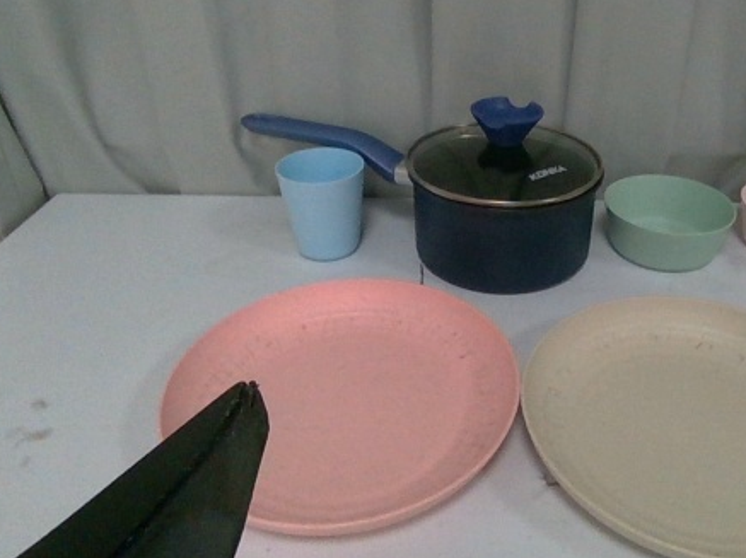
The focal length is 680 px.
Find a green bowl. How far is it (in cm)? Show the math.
Pixel: (658, 236)
Opposite edges: (606, 222), (733, 222)
Span in pixels = 733 − 606 = 127 px
Actual span ≈ 11.2 cm
Distance = focal length × actual span ÷ span in pixels = 680 × 11.2 ÷ 127 = 60.0 cm
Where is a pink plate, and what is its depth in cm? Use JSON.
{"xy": [388, 381], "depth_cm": 48.5}
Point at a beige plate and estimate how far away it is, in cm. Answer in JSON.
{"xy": [673, 406], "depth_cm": 45.5}
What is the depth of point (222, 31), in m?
0.605
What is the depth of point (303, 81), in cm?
62.5
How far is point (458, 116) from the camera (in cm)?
64.9
